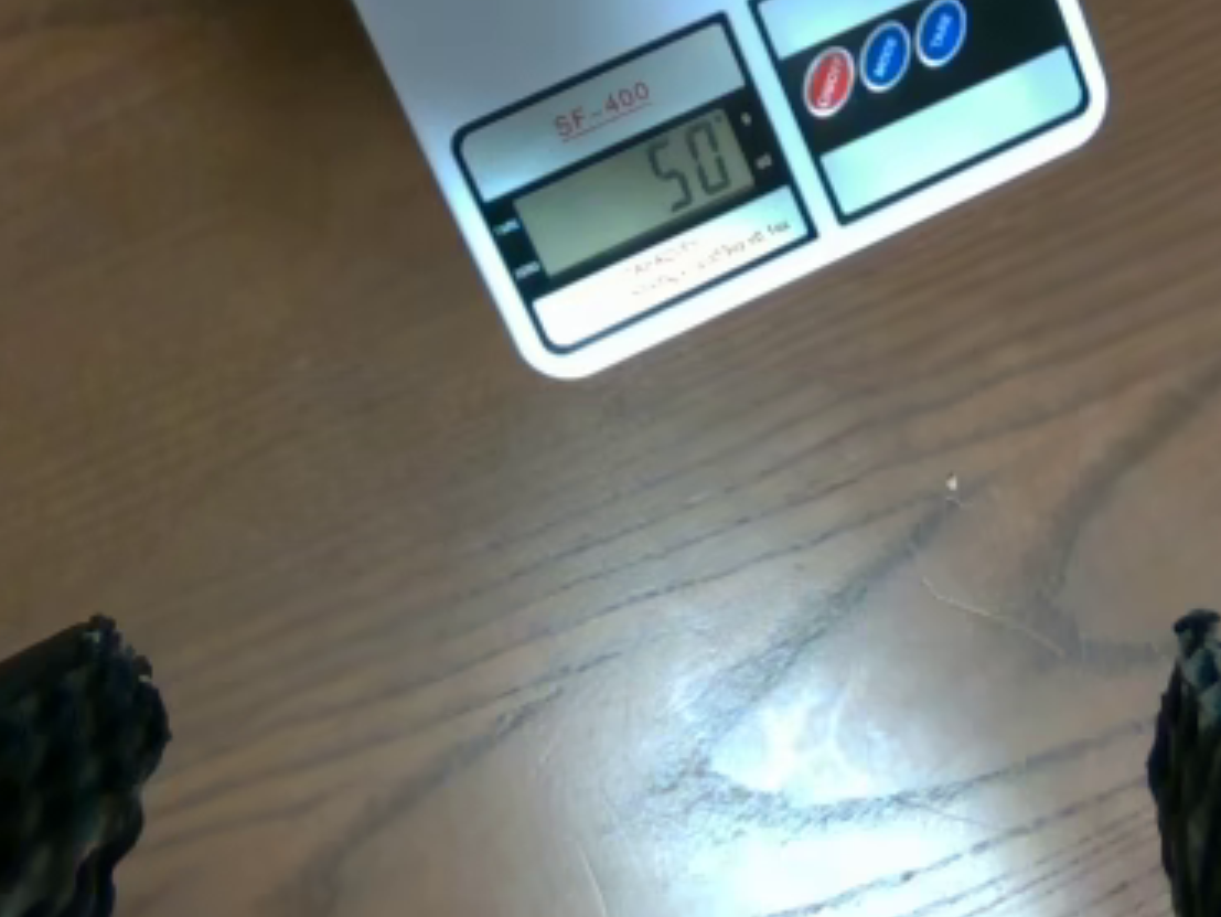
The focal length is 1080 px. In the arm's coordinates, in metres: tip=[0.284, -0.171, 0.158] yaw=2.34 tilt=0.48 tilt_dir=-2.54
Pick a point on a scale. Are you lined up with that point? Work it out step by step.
Scale: at (726, 24)
Where the gripper would land: (597, 478)
Offset right in the picture ≈ 0.026 m
Offset up in the picture ≈ 0.103 m
Picture right, in the arm's axes = (cos(yaw), sin(yaw)) = (cos(2.34), sin(2.34)) = (-0.696, 0.718)
Picture up, in the arm's axes = (-sin(yaw), cos(yaw)) = (-0.718, -0.696)
Move = offset right × picture right + offset up × picture up = 0.026 × (-0.696, 0.718) + 0.103 × (-0.718, -0.696) = (-0.092, -0.053) m
New position = tip + move = (0.284, -0.171) + (-0.092, -0.053) = (0.192, -0.224) m
Distance to move = √((-0.092)² + (-0.053)²) = 0.106 m
Lined up (within 0.02 m)? 0.106 ≥ 0.02, so no
